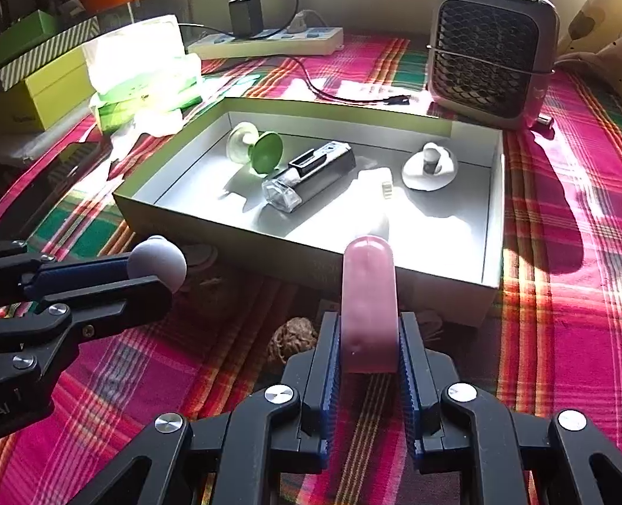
- the spot at column 521, row 77 z-depth: 238 mm
- the spot at column 215, row 5 distance from lens: 621 mm
- distance from camera to the spot at column 456, row 300: 155 mm
- depth reading for the spot at column 576, row 226: 202 mm
- est. distance the spot at column 215, row 5 to the spot at column 576, row 226: 767 mm
- depth to the spot at column 161, row 82: 365 mm
- the spot at column 205, row 79 to the spot at column 300, row 65 dist: 136 mm
- the spot at column 205, row 79 z distance from camera: 443 mm
